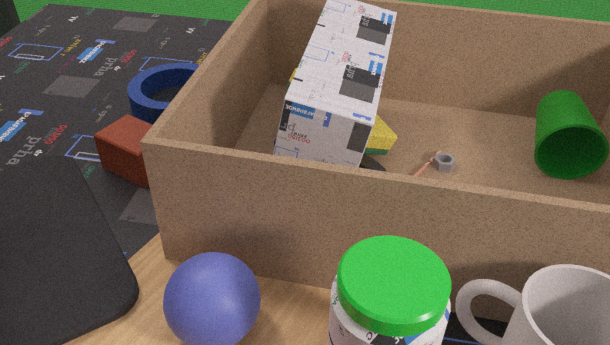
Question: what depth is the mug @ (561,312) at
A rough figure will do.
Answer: around 15 inches

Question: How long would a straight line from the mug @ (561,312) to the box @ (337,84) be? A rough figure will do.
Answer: around 9 inches

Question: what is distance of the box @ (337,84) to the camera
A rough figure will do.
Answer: around 17 inches

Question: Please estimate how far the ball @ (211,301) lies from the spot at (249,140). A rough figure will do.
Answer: around 10 inches

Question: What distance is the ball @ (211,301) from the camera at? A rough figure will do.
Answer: around 14 inches

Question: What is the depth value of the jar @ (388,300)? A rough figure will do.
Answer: around 11 inches

